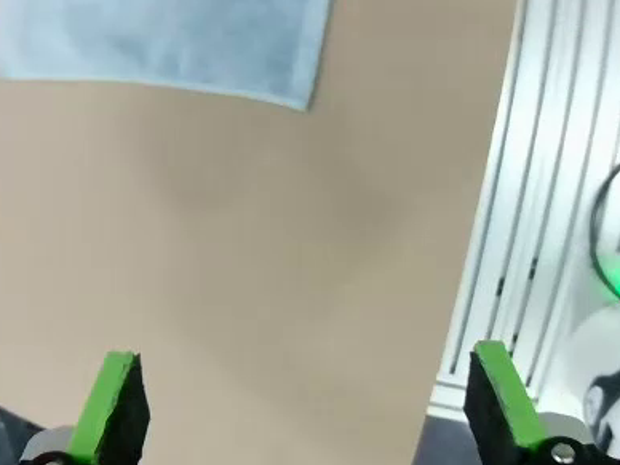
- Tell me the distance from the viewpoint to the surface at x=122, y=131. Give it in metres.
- Around 0.510 metres.
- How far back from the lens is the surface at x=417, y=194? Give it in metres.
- Around 0.459 metres.
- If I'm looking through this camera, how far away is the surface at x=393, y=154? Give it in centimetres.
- 45.6 centimetres from the camera.
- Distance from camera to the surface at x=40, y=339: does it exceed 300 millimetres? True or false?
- true
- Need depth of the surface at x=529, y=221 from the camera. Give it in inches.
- The depth is 22.8 inches.
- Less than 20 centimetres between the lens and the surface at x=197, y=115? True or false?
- false
